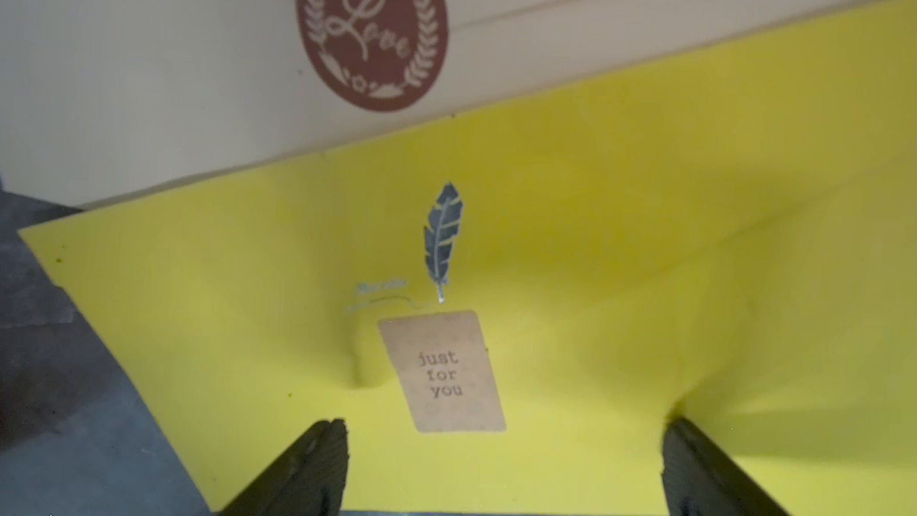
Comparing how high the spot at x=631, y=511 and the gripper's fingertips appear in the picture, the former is lower.
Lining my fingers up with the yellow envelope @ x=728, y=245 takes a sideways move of 4.4 centimeters to the right.
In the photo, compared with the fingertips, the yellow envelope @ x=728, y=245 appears higher.
